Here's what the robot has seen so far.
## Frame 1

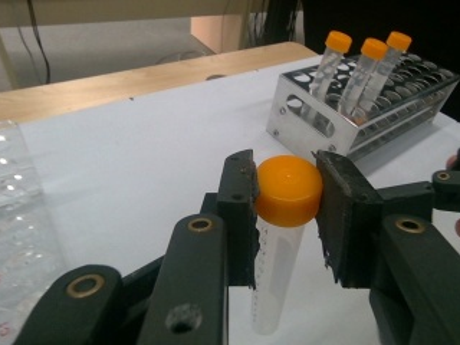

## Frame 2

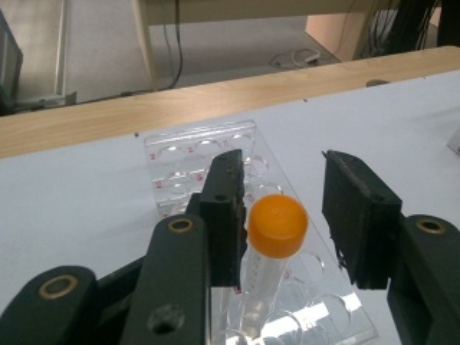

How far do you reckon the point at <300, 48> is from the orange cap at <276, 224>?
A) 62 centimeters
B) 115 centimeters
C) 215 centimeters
C) 215 centimeters

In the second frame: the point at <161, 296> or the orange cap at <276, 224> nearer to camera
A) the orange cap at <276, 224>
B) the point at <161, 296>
B) the point at <161, 296>

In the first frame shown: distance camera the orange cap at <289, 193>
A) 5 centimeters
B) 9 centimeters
B) 9 centimeters

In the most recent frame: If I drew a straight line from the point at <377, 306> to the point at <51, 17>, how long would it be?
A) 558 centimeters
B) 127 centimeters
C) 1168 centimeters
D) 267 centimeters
D) 267 centimeters

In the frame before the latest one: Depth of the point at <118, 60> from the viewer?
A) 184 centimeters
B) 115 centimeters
A) 184 centimeters

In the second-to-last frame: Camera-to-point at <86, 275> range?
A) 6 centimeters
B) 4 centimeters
A) 6 centimeters

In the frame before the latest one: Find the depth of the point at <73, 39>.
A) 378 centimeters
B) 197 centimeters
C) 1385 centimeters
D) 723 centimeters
B) 197 centimeters

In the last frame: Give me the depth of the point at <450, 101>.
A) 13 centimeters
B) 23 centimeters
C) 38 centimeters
C) 38 centimeters

